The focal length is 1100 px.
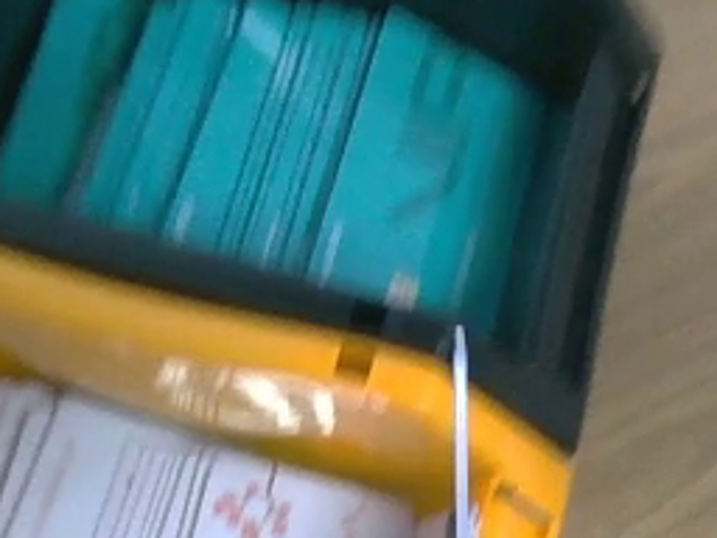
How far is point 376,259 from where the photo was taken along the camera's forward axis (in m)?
0.28

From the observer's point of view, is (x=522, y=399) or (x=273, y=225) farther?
(x=273, y=225)

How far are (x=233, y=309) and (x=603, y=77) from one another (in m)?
0.12

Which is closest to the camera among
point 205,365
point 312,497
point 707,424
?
point 205,365

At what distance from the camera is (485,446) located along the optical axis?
23.6 cm

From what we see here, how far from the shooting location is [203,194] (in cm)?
28.4

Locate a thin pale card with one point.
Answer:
[460,480]

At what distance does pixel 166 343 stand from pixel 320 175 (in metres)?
0.08

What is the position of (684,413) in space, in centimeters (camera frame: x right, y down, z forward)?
(9.1, 4.0, 29.9)

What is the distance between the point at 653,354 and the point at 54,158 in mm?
171

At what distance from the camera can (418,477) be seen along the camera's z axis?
0.852 feet

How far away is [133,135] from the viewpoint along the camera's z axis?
29.2 centimetres

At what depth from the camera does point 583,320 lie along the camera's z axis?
0.880 ft

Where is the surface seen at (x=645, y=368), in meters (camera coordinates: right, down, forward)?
(0.081, 0.028, 0.303)

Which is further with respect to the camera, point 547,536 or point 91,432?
point 91,432

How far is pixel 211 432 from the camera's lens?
0.889ft

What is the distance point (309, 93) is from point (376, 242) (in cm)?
4.4

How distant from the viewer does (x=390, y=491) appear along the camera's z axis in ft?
0.90
